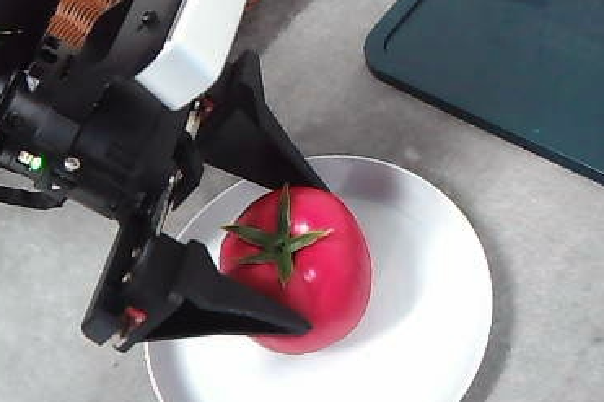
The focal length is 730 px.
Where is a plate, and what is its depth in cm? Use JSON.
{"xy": [427, 331], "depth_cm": 37.3}
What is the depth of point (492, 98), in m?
0.42
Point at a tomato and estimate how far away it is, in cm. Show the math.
Position in the image: (308, 274)
Opposite edges: (264, 195), (335, 341)
Apparent span = sqrt((335 - 264)**2 + (341 - 195)**2) = 162 px
Physical span ~ 7.7 cm
Depth = focal length * physical span / apparent span = 730 * 7.7 / 162 = 34.7 cm
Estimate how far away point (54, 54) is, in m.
0.26
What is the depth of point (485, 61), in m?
0.44
